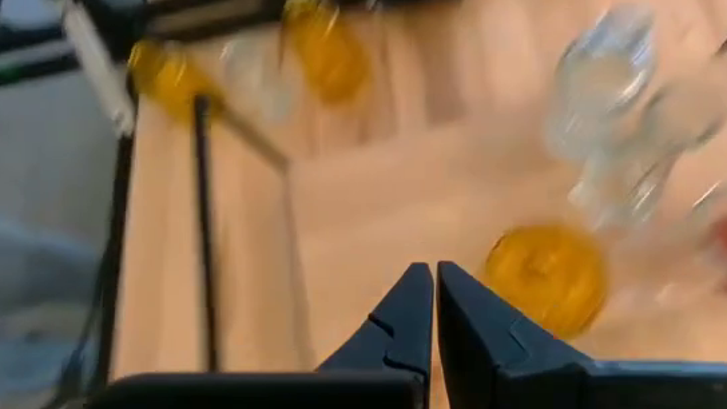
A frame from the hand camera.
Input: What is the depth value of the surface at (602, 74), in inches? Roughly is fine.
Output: 10 inches
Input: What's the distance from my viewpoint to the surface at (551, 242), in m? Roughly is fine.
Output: 0.26 meters
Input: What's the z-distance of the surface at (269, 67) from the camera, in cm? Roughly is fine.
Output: 45 centimeters
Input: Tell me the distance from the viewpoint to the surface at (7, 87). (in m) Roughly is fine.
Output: 0.60 meters
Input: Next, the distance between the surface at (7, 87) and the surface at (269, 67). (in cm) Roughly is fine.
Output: 41 centimeters
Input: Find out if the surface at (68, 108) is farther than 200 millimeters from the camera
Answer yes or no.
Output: yes
